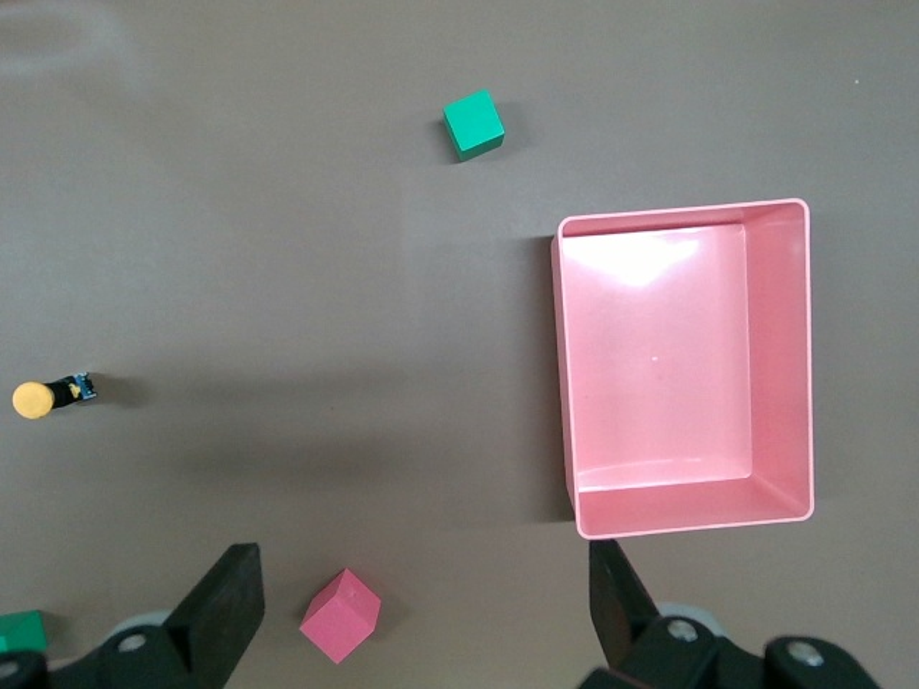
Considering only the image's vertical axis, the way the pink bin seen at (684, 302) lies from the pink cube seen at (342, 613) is up.
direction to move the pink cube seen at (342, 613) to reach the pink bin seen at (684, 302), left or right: right
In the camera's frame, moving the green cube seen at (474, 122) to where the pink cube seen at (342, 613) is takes 144 millimeters to the left, 523 millimeters down and 33 millimeters forward.
